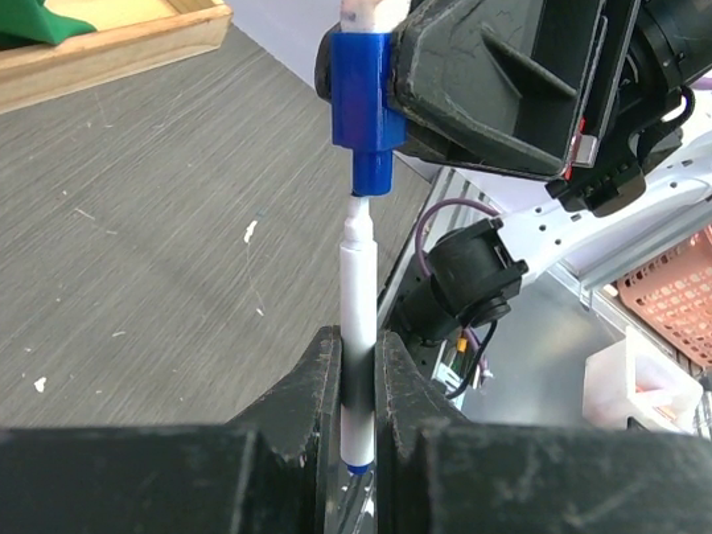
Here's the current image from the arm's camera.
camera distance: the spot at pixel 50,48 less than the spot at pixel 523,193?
yes
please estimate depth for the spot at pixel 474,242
Approximately 46.9 centimetres.
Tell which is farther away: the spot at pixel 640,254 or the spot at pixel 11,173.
The spot at pixel 640,254 sits farther back.
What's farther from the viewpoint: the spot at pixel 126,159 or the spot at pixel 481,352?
That's the spot at pixel 481,352.
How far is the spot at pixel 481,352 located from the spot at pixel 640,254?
The distance is about 34.7 centimetres.
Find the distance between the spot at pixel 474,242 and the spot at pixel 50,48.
Roughly 40.5 centimetres.
